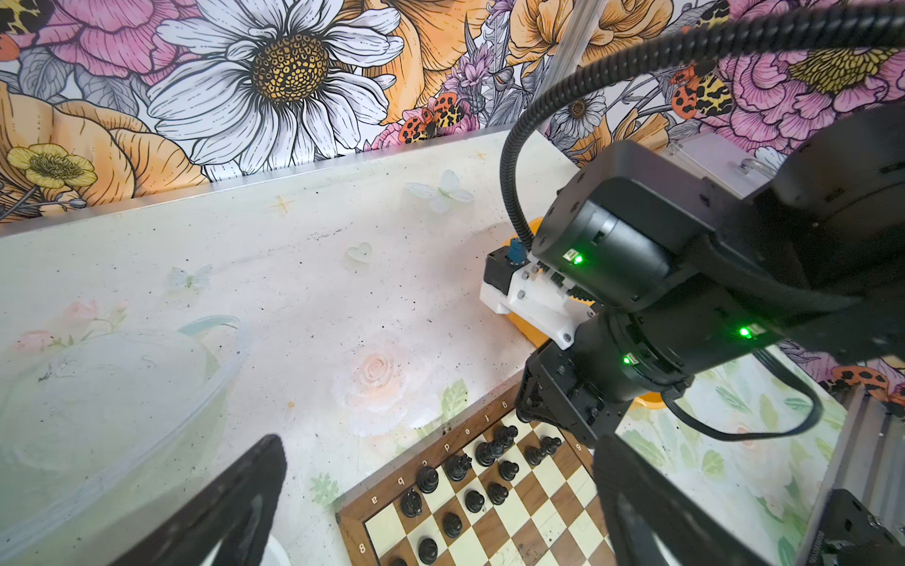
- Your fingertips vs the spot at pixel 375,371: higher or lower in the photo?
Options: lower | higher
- lower
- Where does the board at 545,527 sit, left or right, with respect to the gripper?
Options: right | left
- right
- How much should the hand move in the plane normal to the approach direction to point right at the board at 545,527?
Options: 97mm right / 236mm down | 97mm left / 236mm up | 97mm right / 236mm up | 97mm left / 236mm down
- 97mm right / 236mm down
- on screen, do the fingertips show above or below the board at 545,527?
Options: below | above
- above
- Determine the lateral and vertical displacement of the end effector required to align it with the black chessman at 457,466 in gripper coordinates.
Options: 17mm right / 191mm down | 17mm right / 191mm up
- 17mm right / 191mm down
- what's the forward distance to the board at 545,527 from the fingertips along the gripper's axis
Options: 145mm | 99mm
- 99mm
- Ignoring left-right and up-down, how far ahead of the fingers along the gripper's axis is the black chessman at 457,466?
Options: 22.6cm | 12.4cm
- 12.4cm
